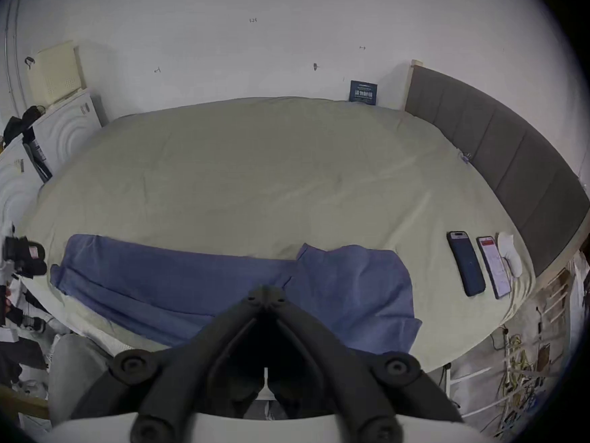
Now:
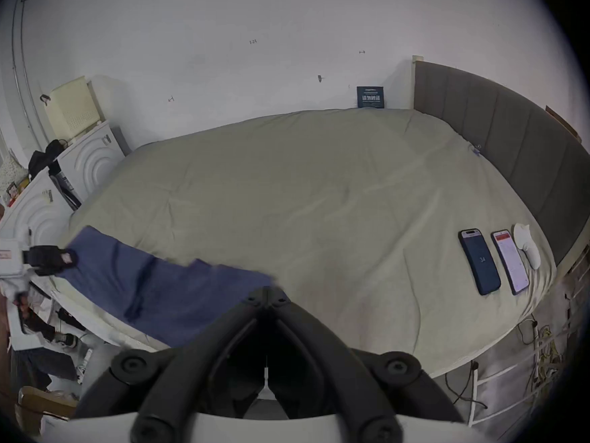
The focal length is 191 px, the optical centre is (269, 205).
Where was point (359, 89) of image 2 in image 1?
[353, 83]
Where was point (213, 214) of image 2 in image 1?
[192, 191]
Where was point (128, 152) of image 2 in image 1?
[105, 123]
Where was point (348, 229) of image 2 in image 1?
[340, 218]
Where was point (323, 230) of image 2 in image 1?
[313, 217]
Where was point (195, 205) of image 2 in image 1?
[172, 181]
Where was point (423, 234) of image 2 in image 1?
[413, 230]
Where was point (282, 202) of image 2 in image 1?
[269, 184]
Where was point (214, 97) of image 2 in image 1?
[202, 73]
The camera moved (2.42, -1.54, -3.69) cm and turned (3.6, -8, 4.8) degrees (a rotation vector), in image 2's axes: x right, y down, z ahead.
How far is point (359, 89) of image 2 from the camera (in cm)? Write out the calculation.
In image 1: (353, 83)
Lens distortion: too large to triangulate
Depth ≈ 92.6 cm
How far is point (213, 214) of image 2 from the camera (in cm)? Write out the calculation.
In image 1: (192, 191)
Lens distortion: small
With the camera's turn undone = (192, 191) rotated by (-3.6, 8, -4.8) degrees = (221, 208)
Disparity in x = 221 − 213 = 8 px, too small to triangulate
Depth ≈ 46.7 cm
